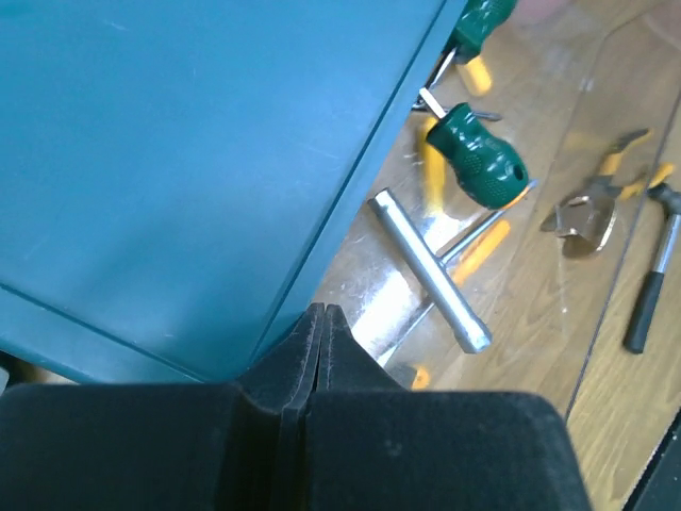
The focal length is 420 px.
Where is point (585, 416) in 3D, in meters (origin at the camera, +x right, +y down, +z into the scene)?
(0.216, 0.139, 0.367)

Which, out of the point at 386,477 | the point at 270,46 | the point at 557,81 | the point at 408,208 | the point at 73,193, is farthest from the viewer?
the point at 557,81

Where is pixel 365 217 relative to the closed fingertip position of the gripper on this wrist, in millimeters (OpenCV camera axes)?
(23, -51, 168)

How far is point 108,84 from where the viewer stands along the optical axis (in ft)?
0.410

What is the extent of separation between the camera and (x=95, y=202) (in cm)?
12.1

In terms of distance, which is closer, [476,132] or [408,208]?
[476,132]

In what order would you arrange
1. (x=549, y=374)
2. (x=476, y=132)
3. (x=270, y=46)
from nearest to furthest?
1. (x=270, y=46)
2. (x=476, y=132)
3. (x=549, y=374)

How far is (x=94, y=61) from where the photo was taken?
4.89 inches

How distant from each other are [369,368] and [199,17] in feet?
0.406

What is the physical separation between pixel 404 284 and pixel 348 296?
47 millimetres

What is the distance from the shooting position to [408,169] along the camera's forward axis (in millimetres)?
331

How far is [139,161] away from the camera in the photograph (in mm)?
126

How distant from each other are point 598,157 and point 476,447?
1.467ft

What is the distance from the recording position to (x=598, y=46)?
0.405m

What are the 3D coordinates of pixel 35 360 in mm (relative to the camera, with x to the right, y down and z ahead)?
(-86, 28, 115)

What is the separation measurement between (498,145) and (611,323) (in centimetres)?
26.3

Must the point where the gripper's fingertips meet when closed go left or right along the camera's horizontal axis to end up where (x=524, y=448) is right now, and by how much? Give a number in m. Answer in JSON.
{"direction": "right", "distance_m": 0.019}

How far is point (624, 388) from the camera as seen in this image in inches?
15.06

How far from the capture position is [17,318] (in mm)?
113

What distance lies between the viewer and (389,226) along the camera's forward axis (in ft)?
0.709

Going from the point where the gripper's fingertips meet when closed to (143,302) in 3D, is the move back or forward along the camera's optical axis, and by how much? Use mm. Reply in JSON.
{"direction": "back", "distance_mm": 27}

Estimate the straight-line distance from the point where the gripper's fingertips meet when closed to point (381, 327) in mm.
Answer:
172

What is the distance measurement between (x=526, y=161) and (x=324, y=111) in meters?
0.282

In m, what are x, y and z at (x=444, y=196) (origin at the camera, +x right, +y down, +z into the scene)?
(0.082, -0.052, 0.339)

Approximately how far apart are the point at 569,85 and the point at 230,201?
0.387m

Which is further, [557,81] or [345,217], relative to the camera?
[557,81]

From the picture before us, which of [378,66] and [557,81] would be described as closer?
[378,66]
